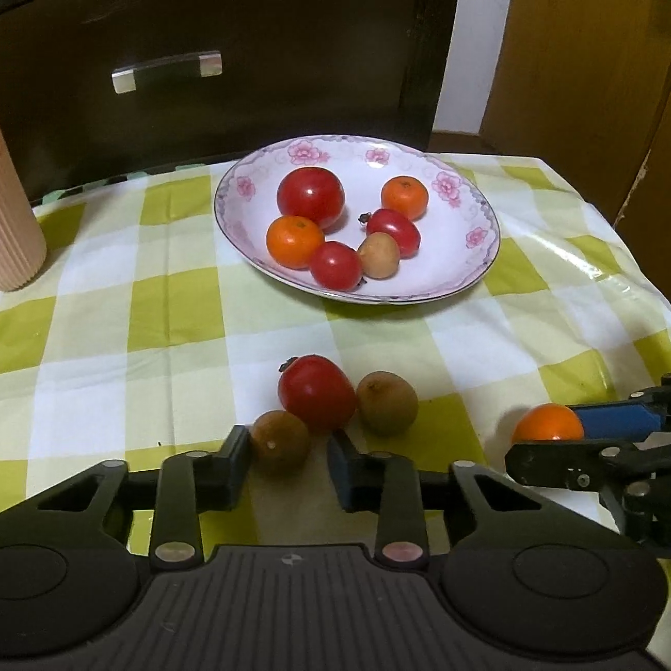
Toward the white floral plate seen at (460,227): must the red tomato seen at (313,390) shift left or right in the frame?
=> right
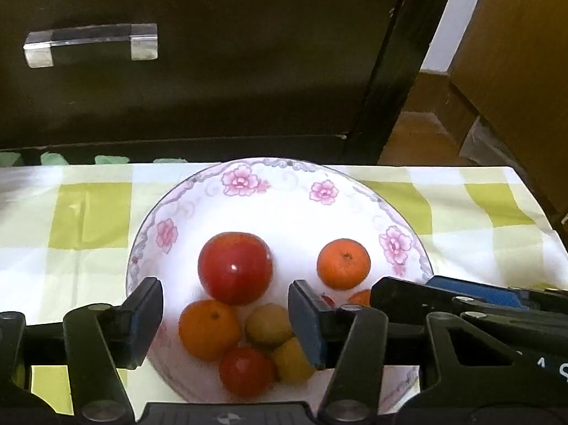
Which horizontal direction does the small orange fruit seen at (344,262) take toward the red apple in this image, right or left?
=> left
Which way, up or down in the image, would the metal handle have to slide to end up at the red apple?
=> down
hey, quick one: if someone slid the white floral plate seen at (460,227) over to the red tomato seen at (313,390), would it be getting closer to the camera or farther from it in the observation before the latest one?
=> closer
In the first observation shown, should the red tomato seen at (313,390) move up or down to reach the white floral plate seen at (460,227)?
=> up
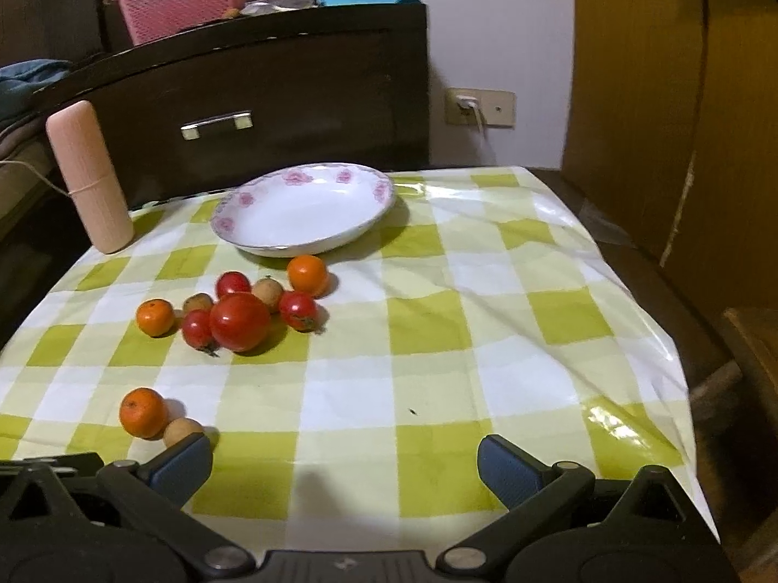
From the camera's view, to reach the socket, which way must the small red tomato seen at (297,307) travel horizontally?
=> right
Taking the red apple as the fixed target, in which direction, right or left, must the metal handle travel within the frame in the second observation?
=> right
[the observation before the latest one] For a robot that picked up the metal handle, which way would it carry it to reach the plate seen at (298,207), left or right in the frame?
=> right
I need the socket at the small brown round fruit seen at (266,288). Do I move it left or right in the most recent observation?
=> left
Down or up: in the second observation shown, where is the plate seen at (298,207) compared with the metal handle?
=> down
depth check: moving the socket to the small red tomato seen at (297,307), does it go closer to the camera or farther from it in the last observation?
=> closer
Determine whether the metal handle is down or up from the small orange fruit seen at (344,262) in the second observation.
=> up
